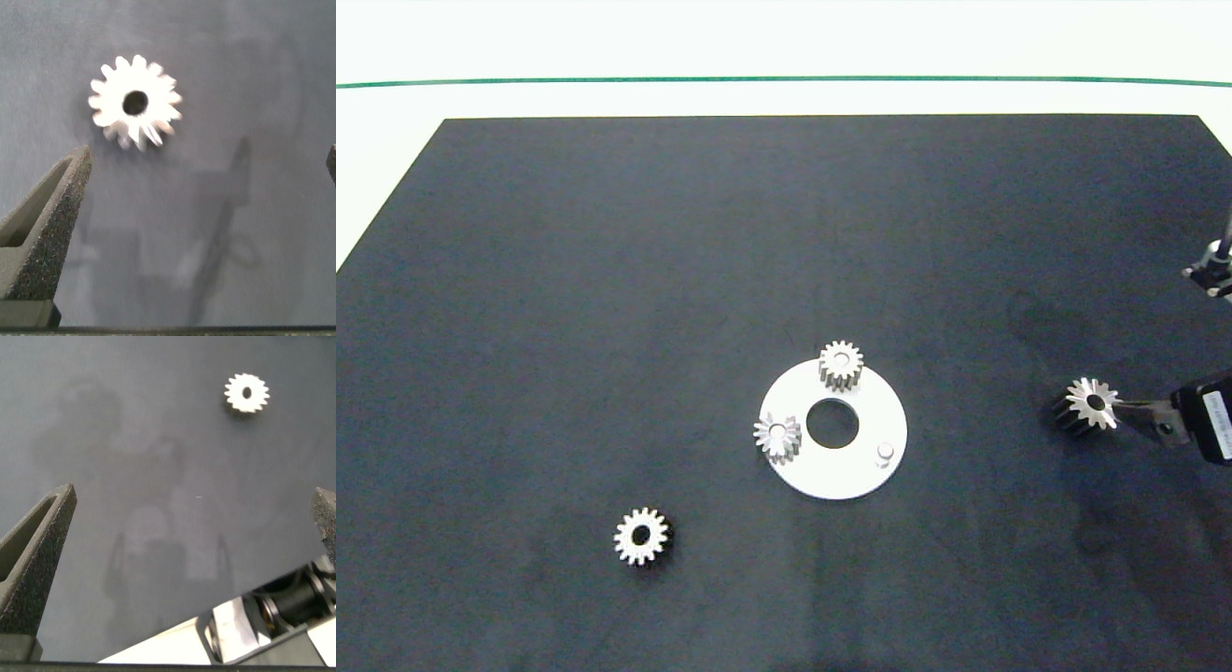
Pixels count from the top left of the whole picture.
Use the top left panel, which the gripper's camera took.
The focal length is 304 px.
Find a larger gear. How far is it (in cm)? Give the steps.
Pixel: (133, 101)
Endpoints: (101, 69), (163, 131)
Size in the image = sqrt((163 - 101)^2 + (131 - 69)^2) = 88 px
Real size ≈ 4.8 cm
Distance = focal length * real size / size in the image = 304 * 4.8 / 88 = 16.6 cm
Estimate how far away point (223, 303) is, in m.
0.244
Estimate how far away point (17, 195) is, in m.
0.196
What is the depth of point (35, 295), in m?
0.077
